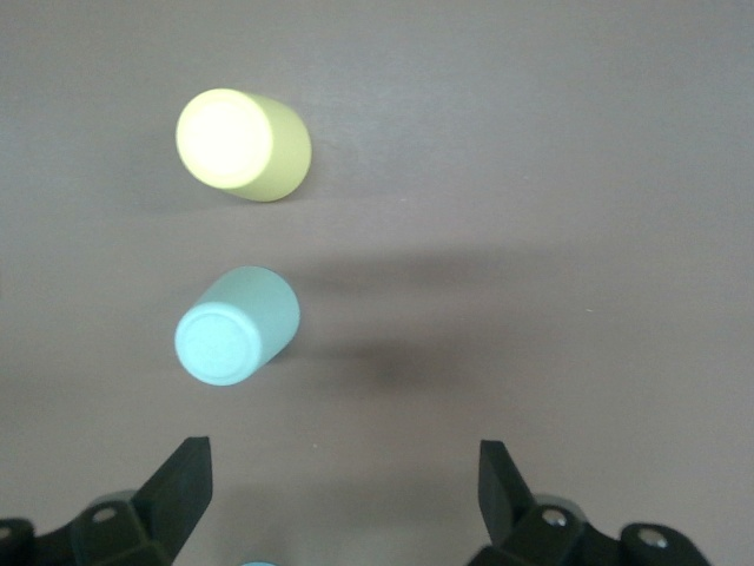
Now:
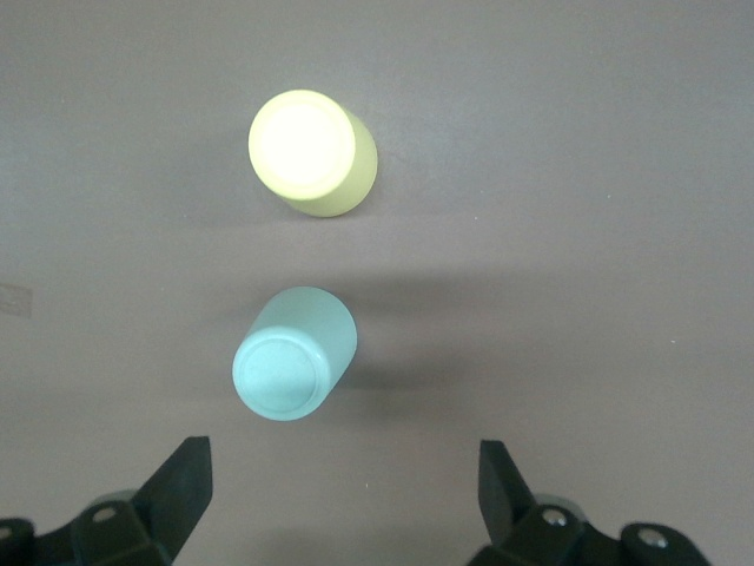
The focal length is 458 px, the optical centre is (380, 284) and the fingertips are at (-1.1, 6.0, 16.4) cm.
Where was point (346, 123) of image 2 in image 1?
[263, 117]
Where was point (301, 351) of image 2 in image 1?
[233, 324]
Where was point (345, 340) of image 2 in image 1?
[285, 314]
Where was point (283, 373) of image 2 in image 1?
[218, 343]
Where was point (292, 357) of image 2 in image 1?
[226, 329]
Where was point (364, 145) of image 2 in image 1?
[287, 136]
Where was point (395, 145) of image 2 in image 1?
[326, 134]
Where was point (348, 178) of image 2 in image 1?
[270, 167]
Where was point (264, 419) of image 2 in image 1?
[206, 384]
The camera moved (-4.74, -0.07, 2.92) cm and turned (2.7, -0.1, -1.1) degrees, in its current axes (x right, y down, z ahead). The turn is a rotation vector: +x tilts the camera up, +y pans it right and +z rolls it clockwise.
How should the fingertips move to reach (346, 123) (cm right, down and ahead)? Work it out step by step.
Match in image 1: (263, 117)
Lens distortion: small
With the camera's turn undone = (263, 117) rotated by (-2.7, 0.1, 1.1) degrees = (269, 139)
Parallax in x = 269 - 346 = -77 px
Pixels from centre = 269 - 380 = -111 px
Depth = (focal length * move right - pixels from centre * move ahead) / parallax = (458 * (-4.74) - (-111) * 2.92) / (-77) = (-2170.92 - (-324.12)) / (-77) = -1846.8 / (-77) = 24.0 cm
Right of the camera = (x - centre x) * depth / focal length = (346 - 380) * 24.0 / 458 = -1.8 cm
Down from the camera = (y - centre y) * depth / focal length = (123 - 284) * 24.0 / 458 = -8.4 cm
From the fingertips = (right, down, depth) - fingertips = (-1.8, -8.4, 24.0) - (-1.1, 6.0, 16.4) = (-0.7, -14.4, 7.6) cm
Is that point where the fingertips would close? no
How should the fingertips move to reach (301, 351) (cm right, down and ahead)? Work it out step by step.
Match in image 1: (233, 324)
Lens distortion: small
With the camera's turn undone = (233, 324) rotated by (-2.7, 0.1, 1.1) degrees = (232, 343)
Parallax in x = 232 - 301 = -69 px
Pixels from centre = 232 - 380 = -148 px
Depth = (focal length * move right - pixels from centre * move ahead) / parallax = (458 * (-4.74) - (-148) * 2.92) / (-69) = (-2170.92 - (-432.16)) / (-69) = -1738.76 / (-69) = 25.2 cm
Right of the camera = (x - centre x) * depth / focal length = (301 - 380) * 25.2 / 458 = -4.3 cm
Down from the camera = (y - centre y) * depth / focal length = (351 - 284) * 25.2 / 458 = 3.7 cm
From the fingertips = (right, down, depth) - fingertips = (-4.3, 3.7, 25.2) - (-1.1, 6.0, 16.4) = (-3.2, -2.3, 8.8) cm
Is that point where the fingertips would close? no
